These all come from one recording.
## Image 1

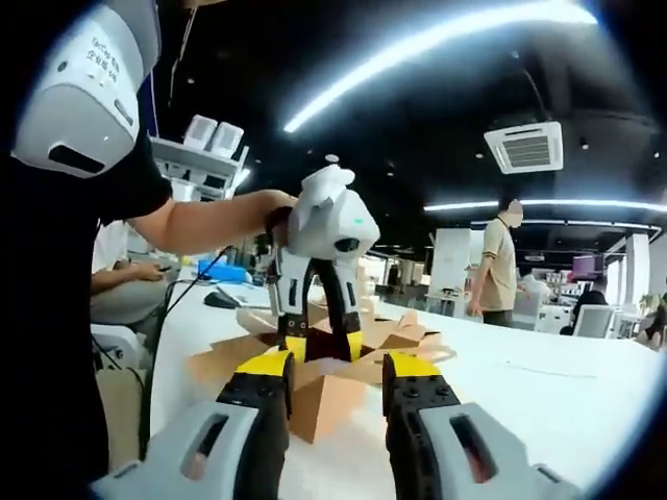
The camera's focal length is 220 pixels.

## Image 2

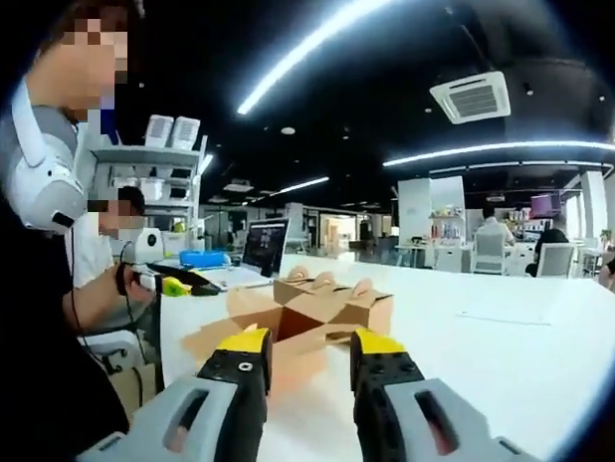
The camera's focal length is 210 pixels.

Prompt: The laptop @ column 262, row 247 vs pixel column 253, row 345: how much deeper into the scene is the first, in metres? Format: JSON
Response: {"result_m": 0.8}

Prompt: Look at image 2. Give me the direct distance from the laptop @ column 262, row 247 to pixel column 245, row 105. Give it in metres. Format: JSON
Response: {"result_m": 2.3}

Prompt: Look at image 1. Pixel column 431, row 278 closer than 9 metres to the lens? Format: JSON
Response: {"result": true}

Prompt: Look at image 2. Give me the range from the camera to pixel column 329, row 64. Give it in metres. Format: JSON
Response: {"result_m": 1.7}

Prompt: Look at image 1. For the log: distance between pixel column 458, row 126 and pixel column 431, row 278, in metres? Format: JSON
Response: {"result_m": 3.8}

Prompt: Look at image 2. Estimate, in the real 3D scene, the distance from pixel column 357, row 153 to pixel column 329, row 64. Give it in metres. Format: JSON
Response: {"result_m": 2.4}

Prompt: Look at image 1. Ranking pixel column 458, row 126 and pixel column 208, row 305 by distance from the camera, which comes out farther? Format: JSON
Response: {"result": "pixel column 458, row 126"}

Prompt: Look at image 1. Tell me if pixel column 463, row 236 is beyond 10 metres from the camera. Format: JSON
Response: {"result": false}

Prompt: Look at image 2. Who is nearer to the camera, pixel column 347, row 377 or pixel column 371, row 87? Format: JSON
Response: {"result": "pixel column 347, row 377"}

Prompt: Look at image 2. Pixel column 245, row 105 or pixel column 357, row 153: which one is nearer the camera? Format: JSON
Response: {"result": "pixel column 245, row 105"}

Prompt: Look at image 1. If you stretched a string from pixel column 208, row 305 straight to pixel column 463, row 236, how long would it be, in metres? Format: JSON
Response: {"result_m": 5.3}

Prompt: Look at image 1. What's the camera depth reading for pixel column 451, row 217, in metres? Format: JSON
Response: {"result_m": 4.6}

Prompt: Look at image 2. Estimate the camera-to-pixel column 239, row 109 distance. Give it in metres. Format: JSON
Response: {"result_m": 2.4}

